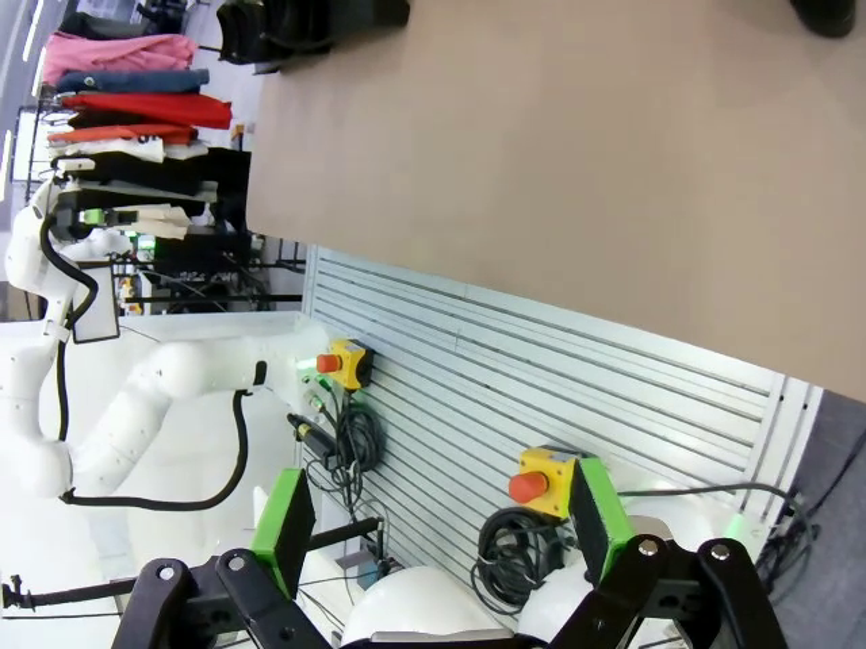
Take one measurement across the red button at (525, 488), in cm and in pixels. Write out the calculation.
Physical size ~ 4.8 cm
Edge pixels: (509, 488), (547, 488)
Apparent size = 547 - 509 = 38 px
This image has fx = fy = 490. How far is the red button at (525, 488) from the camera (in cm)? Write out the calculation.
Depth = focal length * physical size / apparent size = 490 * 4.8 / 38 = 61.9 cm
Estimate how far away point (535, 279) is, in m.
0.51
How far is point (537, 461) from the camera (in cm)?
61.8
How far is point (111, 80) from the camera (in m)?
1.45
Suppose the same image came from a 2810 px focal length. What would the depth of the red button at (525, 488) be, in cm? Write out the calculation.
Depth = focal length * physical size / apparent size = 2810 * 4.8 / 38 = 354.9 cm
